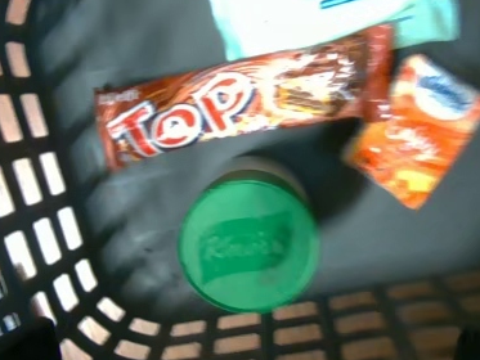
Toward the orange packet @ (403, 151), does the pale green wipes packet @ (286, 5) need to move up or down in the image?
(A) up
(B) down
(B)
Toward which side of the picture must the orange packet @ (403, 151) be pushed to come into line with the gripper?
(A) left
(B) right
(A)
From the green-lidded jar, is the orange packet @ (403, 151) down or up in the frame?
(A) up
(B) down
(A)
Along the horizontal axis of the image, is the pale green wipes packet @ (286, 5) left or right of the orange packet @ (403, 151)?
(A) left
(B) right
(A)
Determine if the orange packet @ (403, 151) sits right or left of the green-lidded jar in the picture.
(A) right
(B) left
(A)
